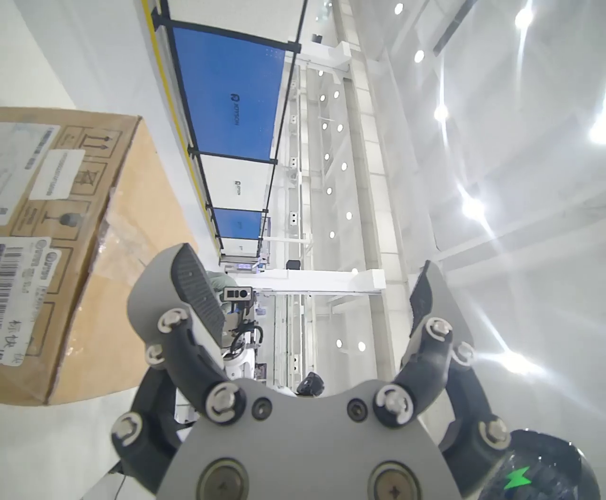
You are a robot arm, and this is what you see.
Question: What depth does the camera see the spot at pixel (77, 304) at? Use feet.
Answer: In this image, the depth of the spot at pixel (77, 304) is roughly 0.5ft.

Question: the depth at the spot at pixel (145, 232)? Use feet.
Answer: From the lens, the spot at pixel (145, 232) is about 0.7ft away.

Question: I want the one farther from the camera, the spot at pixel (230, 445) or the spot at pixel (225, 241).
Answer: From the camera's viewpoint, the farther of the spot at pixel (230, 445) and the spot at pixel (225, 241) is the spot at pixel (225, 241).

Question: In this image, which is closer: the spot at pixel (262, 181) or the spot at pixel (257, 52)?
Answer: When the spot at pixel (262, 181) and the spot at pixel (257, 52) are compared by distance to the camera, the closer is the spot at pixel (257, 52).

Question: how far apart the spot at pixel (257, 52) and the spot at pixel (145, 232)
Use feet.
Answer: As the crow flies, the spot at pixel (257, 52) to the spot at pixel (145, 232) is 7.8ft.

Question: What distance separates the spot at pixel (286, 59) from the camera? Use feet.
Answer: The spot at pixel (286, 59) lies at roughly 6.5ft from the camera.

Question: how far apart the spot at pixel (262, 181) and the spot at pixel (77, 304)
Use feet.
Answer: A string stretched from the spot at pixel (262, 181) to the spot at pixel (77, 304) would measure 11.6ft.

